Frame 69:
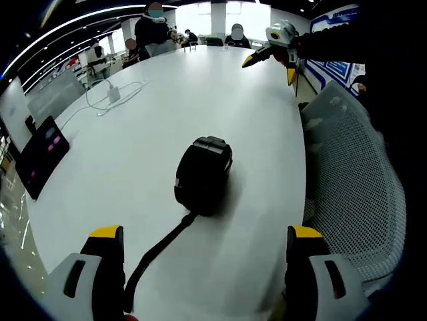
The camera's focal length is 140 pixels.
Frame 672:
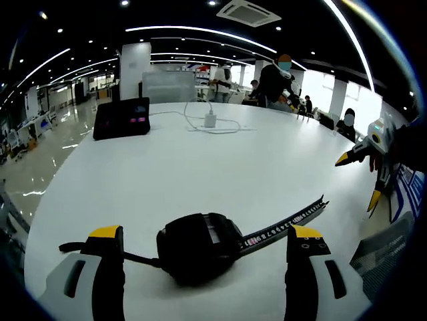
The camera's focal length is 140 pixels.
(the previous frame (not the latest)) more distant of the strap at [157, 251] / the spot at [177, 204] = spot at [177, 204]
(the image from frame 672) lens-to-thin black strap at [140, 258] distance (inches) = 5.4
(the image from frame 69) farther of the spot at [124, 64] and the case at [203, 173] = spot at [124, 64]
